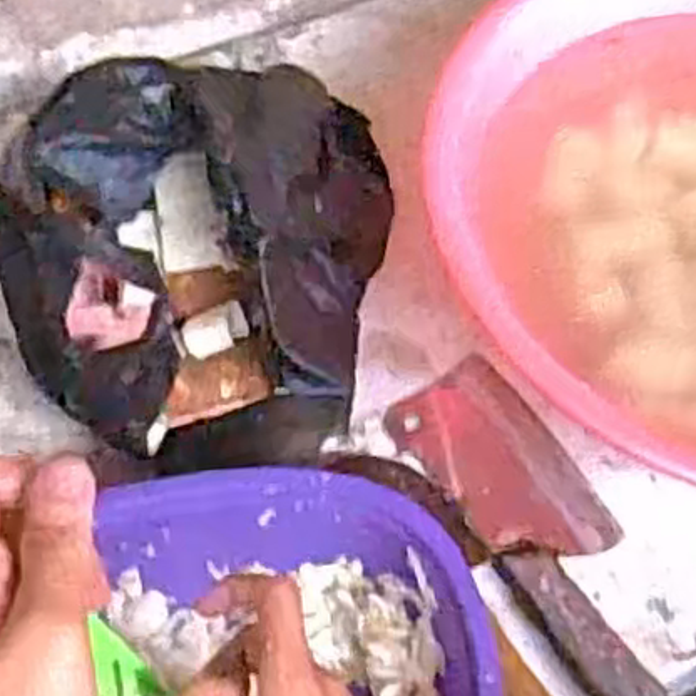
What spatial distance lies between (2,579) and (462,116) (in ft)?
1.50

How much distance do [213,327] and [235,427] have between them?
63mm

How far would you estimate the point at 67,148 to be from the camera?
62.4cm

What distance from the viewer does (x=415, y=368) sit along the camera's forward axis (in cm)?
72.2

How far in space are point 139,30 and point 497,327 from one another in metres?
0.39

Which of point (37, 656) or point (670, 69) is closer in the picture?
point (37, 656)

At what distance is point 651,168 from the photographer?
733mm

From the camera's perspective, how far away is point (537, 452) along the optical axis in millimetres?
684

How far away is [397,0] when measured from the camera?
888 millimetres

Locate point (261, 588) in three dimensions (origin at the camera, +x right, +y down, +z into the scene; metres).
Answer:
(-0.037, 0.103, 0.488)

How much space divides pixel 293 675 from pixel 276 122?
0.36 metres

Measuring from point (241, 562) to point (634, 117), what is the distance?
1.242 ft

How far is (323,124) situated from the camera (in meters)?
0.74

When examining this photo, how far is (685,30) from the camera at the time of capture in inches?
30.25

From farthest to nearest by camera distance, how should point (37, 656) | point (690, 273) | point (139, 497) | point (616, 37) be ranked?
point (616, 37)
point (690, 273)
point (139, 497)
point (37, 656)

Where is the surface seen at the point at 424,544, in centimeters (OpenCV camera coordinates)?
(4.0, 10.2, 58.4)

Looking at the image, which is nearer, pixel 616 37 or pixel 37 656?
pixel 37 656

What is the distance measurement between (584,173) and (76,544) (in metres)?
0.48

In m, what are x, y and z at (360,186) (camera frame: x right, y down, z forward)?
(0.009, -0.101, 0.738)

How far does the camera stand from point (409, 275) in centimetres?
76.4

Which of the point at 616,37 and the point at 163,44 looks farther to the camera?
the point at 163,44

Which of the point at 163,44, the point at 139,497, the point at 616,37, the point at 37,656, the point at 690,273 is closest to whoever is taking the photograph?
the point at 37,656

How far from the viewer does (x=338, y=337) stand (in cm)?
68.5
